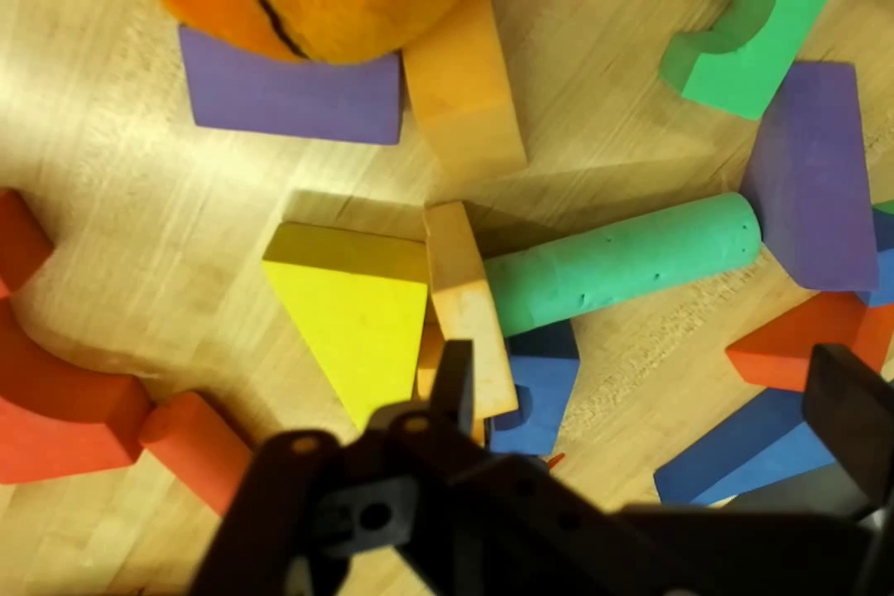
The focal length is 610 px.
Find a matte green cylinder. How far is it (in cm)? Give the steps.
Location: (671, 247)
Edges: (615, 224), (635, 296)
Apparent size = √((635 − 615)² + (296 − 224)²) = 75 px
Actual size ≈ 3.5 cm
Distance = focal length × actual size ÷ apparent size = 610 × 3.5 ÷ 75 = 28.5 cm
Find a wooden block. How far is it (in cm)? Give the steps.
Location: (454, 59)
Edges: (411, 103), (507, 81)
Apparent size = √((507 − 411)² + (103 − 81)²) = 98 px
Actual size ≈ 3.6 cm
Distance = focal length × actual size ÷ apparent size = 610 × 3.6 ÷ 98 = 22.4 cm
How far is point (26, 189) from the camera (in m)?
0.275
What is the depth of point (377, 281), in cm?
27.8
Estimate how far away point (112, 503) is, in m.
0.403
